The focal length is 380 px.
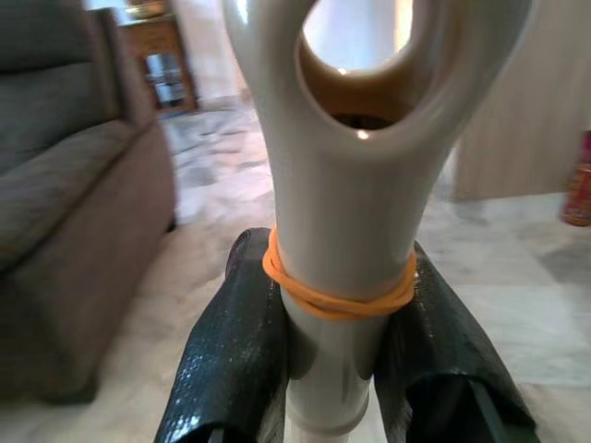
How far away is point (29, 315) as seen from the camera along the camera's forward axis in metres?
0.796

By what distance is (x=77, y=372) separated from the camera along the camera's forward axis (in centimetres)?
88.2

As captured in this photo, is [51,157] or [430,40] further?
[51,157]

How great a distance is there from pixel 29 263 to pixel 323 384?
908 mm

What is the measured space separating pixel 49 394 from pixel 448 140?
44.87 inches

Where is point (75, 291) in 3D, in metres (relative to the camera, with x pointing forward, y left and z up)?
(0.860, 0.511, -0.161)

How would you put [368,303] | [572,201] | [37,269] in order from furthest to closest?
[572,201]
[37,269]
[368,303]

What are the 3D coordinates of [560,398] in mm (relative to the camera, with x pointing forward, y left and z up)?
(816, -570, -386)

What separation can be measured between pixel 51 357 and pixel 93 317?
0.376 ft

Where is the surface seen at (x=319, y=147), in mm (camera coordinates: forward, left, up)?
(73, -4, 14)

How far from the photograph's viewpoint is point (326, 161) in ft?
0.242

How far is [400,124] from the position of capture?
75mm

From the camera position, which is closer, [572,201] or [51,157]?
[51,157]

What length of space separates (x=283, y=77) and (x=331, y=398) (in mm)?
67

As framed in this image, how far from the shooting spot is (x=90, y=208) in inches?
36.49

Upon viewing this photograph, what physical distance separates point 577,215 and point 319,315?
151.4 centimetres

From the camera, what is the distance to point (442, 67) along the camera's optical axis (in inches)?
2.72

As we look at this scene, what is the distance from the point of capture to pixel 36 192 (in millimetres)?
820

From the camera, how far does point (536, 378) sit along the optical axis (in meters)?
0.853

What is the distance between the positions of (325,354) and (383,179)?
3.6 centimetres

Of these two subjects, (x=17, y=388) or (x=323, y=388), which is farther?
(x=17, y=388)

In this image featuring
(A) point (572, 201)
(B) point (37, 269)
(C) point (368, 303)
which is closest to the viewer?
(C) point (368, 303)

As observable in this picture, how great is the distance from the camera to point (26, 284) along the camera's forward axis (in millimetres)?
782
